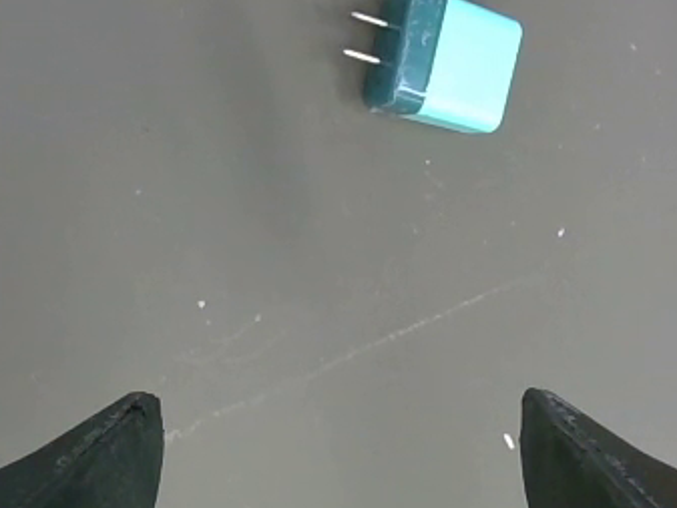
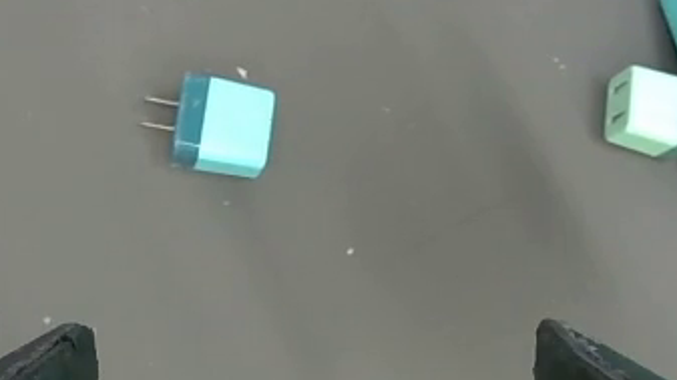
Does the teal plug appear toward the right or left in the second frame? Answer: Left
